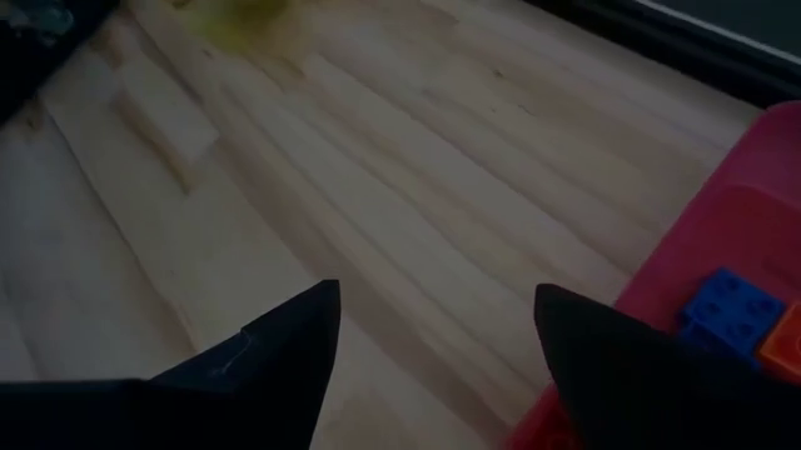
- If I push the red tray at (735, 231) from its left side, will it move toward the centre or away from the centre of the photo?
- Away from the centre
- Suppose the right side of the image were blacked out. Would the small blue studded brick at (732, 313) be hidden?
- Yes
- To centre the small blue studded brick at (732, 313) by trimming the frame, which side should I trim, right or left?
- Left
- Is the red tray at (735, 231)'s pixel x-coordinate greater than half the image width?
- Yes
